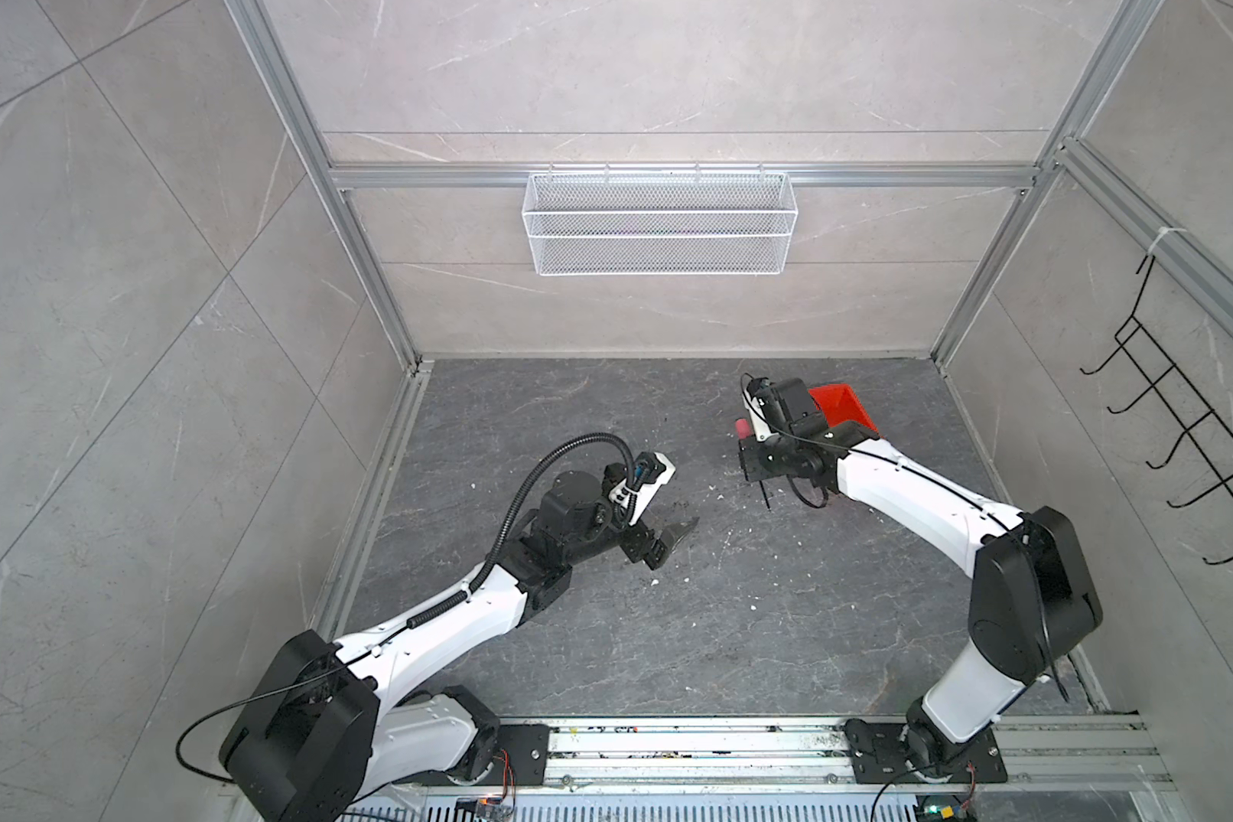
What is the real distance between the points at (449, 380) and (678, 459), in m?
0.530
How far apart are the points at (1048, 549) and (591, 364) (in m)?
0.903
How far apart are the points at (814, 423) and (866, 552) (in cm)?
36.8
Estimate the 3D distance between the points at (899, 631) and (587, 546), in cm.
52.8
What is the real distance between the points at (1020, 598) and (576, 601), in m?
0.624
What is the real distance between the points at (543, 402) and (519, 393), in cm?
5.9
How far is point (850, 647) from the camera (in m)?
0.845
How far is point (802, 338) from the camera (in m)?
1.242
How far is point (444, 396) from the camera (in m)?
1.166
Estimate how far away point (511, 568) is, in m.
0.600
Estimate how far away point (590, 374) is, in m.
1.205
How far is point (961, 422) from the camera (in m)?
1.188
